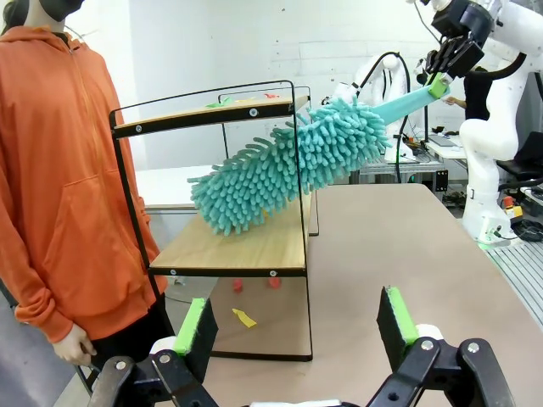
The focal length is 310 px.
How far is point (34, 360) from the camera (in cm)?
111.4
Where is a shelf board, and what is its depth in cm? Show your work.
Location: (272, 245)
Edges: (156, 258), (301, 235)
Size in the image = √((301 − 156)² + (258 − 235)²) = 147 px
True size ≈ 19.8 cm
Depth = focal length × true size / size in the image = 310 × 19.8 / 147 = 41.8 cm
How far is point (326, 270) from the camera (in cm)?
61.0
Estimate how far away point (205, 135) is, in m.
2.74
